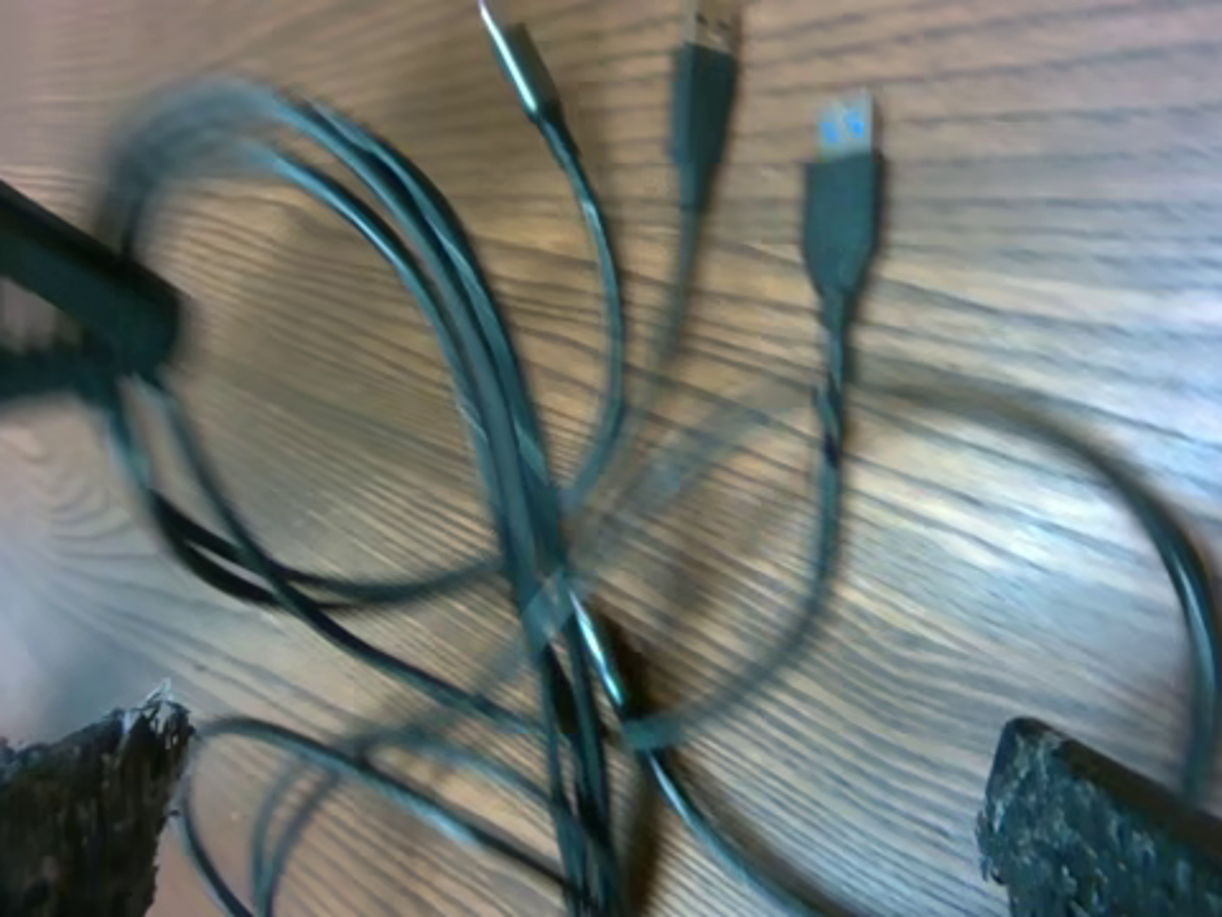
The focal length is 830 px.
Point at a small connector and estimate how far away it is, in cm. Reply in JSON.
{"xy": [843, 174], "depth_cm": 17.8}
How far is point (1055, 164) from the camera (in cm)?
15.3
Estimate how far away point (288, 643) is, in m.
0.307
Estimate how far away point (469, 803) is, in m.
0.243
